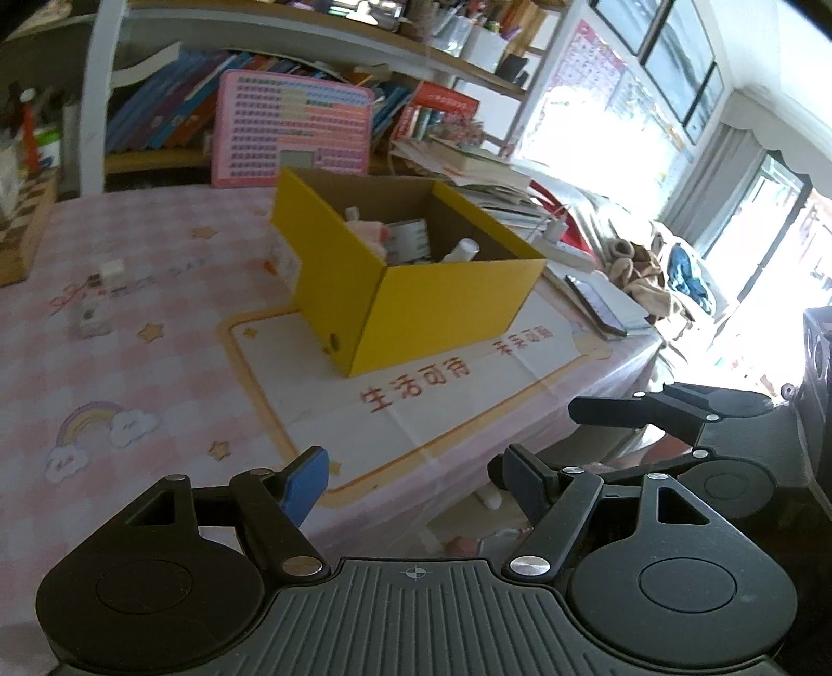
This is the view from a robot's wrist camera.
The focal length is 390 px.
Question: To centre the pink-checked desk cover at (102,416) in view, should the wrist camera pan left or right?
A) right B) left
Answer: B

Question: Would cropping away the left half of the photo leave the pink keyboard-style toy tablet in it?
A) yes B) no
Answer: B

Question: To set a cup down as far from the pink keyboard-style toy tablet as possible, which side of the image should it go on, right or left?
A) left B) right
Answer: B

